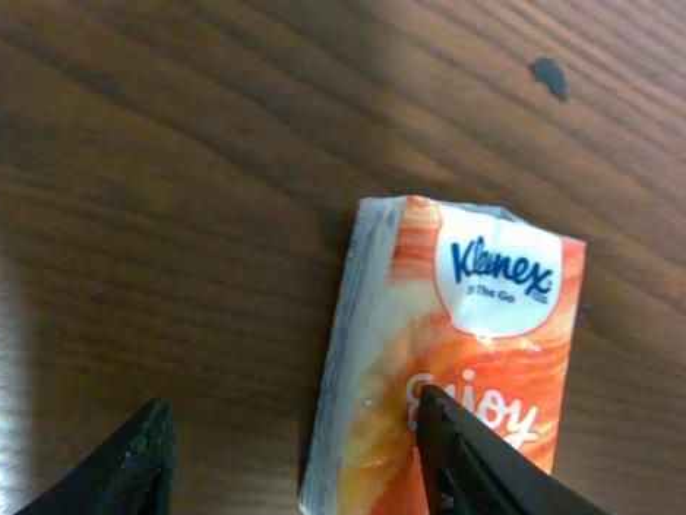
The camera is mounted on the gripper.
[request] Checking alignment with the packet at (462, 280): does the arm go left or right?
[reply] Right
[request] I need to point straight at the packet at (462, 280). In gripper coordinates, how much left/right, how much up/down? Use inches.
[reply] Right 1.4 in; up 1.1 in
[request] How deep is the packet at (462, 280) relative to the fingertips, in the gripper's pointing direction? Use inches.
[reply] 0.6 in
